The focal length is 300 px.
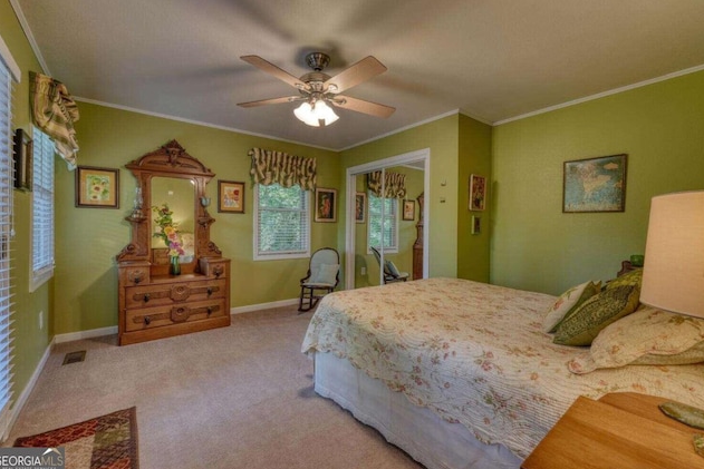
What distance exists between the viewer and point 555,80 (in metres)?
2.70

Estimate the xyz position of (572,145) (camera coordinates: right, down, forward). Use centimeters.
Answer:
(229, -93, 315)

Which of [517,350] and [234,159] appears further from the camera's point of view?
[234,159]

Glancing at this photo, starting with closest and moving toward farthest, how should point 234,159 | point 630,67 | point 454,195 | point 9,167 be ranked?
point 9,167 < point 630,67 < point 454,195 < point 234,159

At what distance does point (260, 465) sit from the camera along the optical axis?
1596 mm

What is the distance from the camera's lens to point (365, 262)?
15.9 feet

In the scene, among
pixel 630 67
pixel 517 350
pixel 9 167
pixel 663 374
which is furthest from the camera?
pixel 630 67

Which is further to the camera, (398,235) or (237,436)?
(398,235)

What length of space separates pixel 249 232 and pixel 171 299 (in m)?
1.37

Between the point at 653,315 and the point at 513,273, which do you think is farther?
the point at 513,273

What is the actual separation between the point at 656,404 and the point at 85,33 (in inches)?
141

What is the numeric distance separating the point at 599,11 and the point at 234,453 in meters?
3.33

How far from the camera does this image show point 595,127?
3.00 meters

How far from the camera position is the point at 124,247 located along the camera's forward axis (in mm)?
3499

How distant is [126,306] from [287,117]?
2.71 meters

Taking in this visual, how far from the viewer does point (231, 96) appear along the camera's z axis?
3086 millimetres

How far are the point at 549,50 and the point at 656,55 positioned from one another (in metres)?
0.83

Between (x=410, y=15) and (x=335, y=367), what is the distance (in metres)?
2.35

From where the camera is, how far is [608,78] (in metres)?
2.65

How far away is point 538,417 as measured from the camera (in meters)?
1.12

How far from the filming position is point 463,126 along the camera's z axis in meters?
3.45

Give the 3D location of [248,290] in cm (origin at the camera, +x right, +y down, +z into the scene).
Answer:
(-150, 80, 437)

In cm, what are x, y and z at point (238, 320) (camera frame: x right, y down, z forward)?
(-149, 112, 396)
